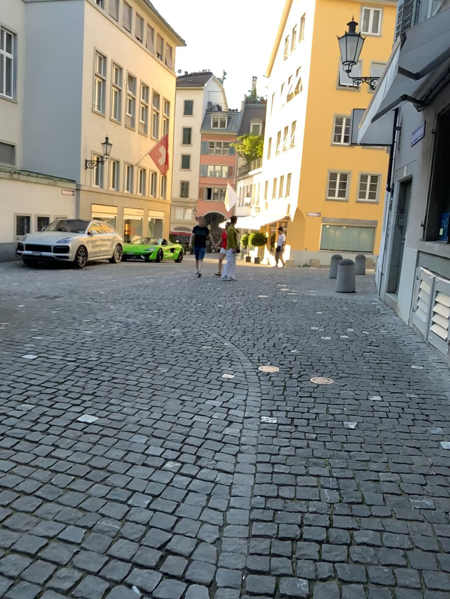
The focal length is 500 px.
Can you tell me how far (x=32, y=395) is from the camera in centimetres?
338

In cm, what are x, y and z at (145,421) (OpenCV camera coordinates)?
(-49, 80, 313)

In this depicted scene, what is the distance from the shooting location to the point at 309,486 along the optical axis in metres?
2.46

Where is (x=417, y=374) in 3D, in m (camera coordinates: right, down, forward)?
(1.66, 0.70, 4.30)

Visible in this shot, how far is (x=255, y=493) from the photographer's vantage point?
2.39m

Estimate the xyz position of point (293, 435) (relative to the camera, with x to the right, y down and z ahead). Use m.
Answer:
(0.42, 0.87, 3.06)

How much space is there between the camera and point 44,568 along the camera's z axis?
1.79m

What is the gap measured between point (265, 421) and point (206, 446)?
1.83 feet

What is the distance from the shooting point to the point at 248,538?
6.70 feet

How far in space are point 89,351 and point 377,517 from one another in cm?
311

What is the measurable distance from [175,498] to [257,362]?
2.38 m

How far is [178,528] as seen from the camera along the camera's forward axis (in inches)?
82.0

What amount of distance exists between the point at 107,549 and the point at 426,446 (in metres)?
1.89

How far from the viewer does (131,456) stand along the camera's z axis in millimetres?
2660

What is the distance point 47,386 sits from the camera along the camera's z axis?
3584 mm

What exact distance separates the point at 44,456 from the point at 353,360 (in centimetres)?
304

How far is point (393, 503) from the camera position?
2312 millimetres
